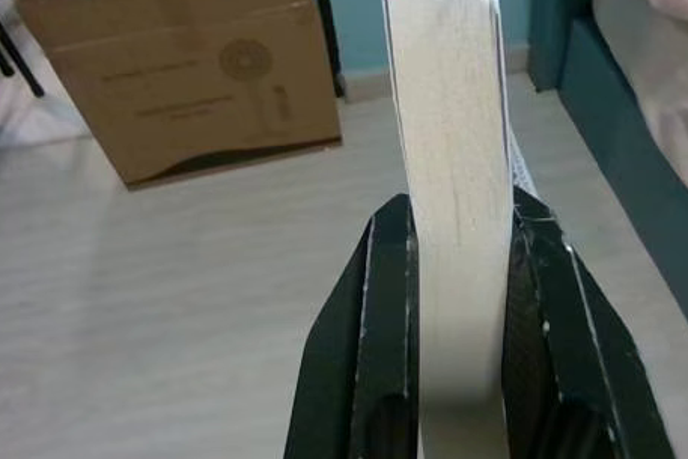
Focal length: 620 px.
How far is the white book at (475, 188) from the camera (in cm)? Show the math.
Real size ≈ 1.3 cm
Edges: (410, 194), (511, 185)
Size in the image = √((511 − 410)² + (194 − 185)²) = 101 px
Distance = focal length × real size / size in the image = 620 × 1.3 / 101 = 8.0 cm
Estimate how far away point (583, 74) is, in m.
1.10
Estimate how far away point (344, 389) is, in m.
0.07
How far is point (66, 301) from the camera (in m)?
0.94
